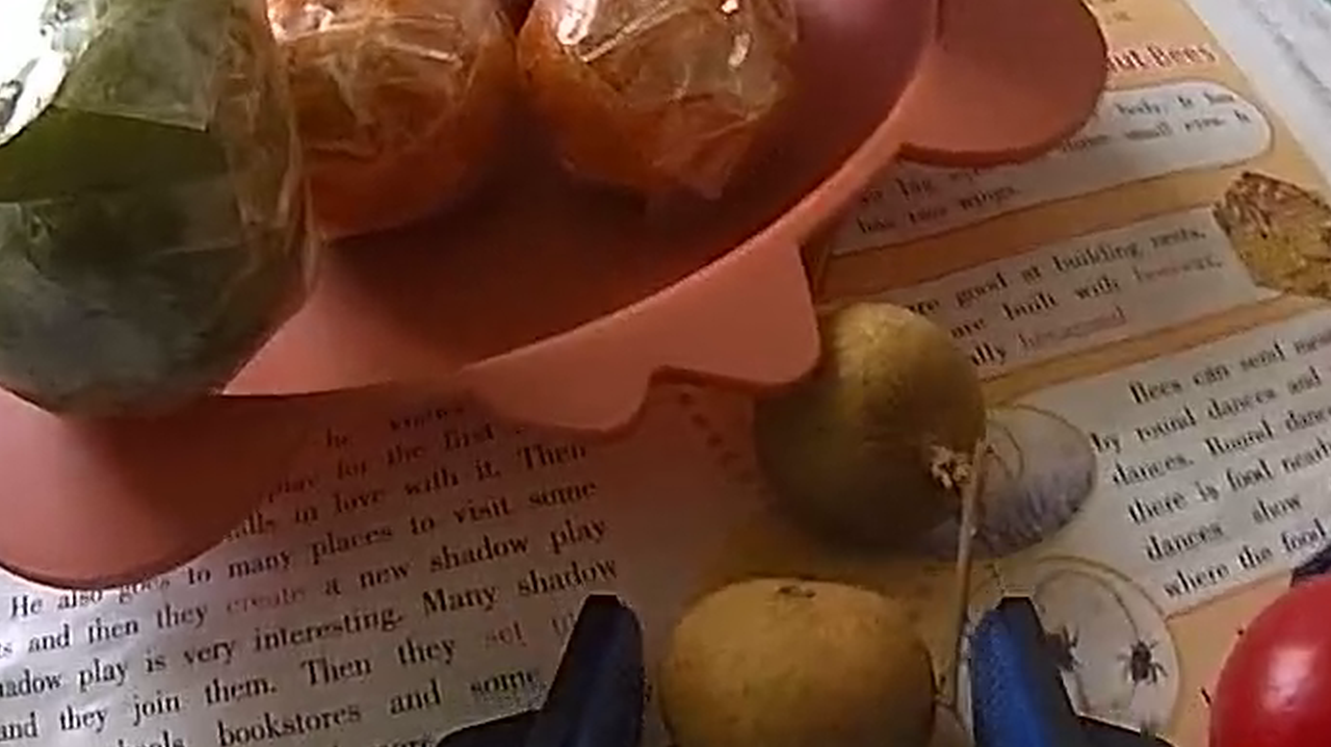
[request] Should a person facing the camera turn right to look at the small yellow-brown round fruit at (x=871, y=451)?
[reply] no
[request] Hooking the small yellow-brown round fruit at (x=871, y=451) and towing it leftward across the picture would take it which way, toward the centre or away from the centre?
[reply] toward the centre
